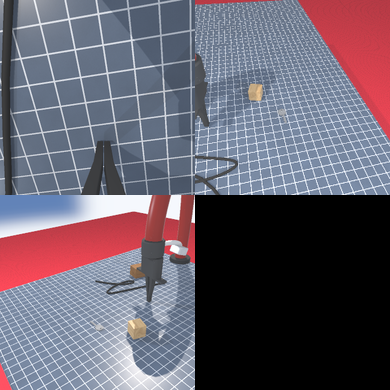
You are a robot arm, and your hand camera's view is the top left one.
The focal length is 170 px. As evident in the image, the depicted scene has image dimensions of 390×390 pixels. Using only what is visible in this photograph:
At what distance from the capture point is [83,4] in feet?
0.442

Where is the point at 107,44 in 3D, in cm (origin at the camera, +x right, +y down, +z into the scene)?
(0.9, -4.4, 14.3)

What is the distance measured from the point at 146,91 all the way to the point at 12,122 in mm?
131

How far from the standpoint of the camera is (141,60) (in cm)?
14.5

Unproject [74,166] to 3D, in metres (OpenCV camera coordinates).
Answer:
(-0.024, 0.073, 0.180)

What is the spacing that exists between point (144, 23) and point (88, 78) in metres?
0.064

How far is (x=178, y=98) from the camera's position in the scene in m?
0.153

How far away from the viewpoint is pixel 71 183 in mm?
187

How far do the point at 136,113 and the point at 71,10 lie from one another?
0.342 ft

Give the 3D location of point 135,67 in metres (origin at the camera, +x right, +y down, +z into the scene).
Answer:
(0.033, -0.026, 0.147)

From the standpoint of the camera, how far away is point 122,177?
7.14 inches

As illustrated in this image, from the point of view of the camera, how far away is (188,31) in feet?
0.448

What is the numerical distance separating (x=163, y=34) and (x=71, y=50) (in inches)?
3.02

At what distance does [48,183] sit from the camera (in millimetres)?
188

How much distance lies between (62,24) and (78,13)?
0.015 meters

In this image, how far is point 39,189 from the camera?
191 millimetres

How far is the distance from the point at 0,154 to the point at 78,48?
0.135m

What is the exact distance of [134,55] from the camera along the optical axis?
144 mm
